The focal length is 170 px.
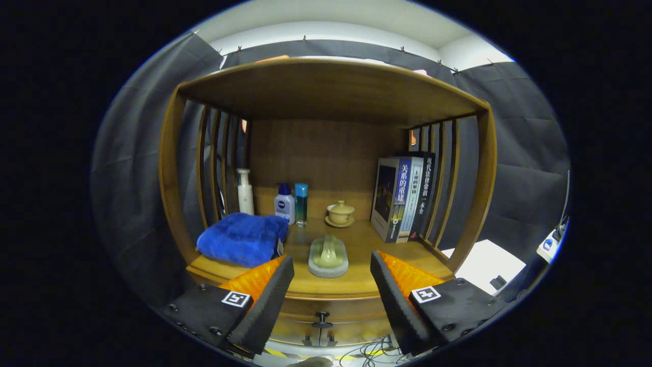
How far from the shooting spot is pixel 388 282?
0.088 m

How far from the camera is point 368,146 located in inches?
19.31

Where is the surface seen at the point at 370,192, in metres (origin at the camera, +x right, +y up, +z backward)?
(0.126, -0.007, -0.525)

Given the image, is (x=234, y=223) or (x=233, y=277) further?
(x=234, y=223)

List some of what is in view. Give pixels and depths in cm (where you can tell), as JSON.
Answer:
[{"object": "shut drawer", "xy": [326, 312]}, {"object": "tabletop", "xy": [356, 278], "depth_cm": 25.4}]

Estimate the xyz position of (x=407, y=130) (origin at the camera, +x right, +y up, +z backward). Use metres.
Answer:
(0.249, 0.223, -0.471)

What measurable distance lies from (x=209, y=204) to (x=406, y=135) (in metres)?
0.600

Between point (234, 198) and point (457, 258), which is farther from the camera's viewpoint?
point (234, 198)

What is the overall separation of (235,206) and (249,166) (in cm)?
15.8

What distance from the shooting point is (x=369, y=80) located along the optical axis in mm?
182

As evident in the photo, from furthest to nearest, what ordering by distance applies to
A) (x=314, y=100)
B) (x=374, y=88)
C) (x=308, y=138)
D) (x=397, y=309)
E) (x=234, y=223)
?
(x=308, y=138) > (x=234, y=223) > (x=314, y=100) > (x=374, y=88) > (x=397, y=309)

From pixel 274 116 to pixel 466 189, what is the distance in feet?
3.498

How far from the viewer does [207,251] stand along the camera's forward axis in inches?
8.57

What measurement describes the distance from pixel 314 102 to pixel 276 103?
83 mm

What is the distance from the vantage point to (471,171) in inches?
28.92

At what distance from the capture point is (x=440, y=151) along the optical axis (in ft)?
1.020

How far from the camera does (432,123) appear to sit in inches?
13.15

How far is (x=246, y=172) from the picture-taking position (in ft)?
1.343
